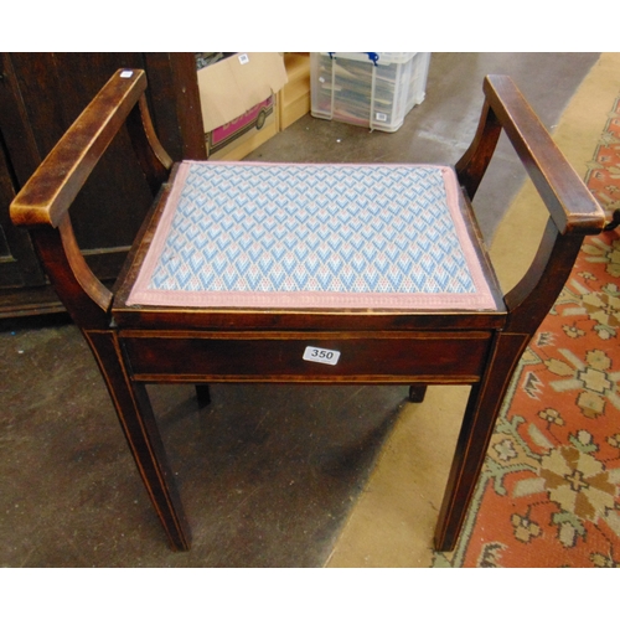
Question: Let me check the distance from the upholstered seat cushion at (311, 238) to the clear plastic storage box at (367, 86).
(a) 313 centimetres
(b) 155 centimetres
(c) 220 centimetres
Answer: (b) 155 centimetres

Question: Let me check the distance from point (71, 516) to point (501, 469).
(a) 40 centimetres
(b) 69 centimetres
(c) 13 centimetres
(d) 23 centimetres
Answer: (b) 69 centimetres

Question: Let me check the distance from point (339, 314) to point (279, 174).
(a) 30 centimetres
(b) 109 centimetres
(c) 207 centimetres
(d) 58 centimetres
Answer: (a) 30 centimetres

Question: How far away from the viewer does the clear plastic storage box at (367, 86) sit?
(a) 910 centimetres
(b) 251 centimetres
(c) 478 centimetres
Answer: (b) 251 centimetres

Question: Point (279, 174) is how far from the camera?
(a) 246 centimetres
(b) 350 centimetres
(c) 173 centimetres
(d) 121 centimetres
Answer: (d) 121 centimetres

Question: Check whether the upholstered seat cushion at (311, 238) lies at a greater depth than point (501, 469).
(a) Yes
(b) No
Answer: (b) No

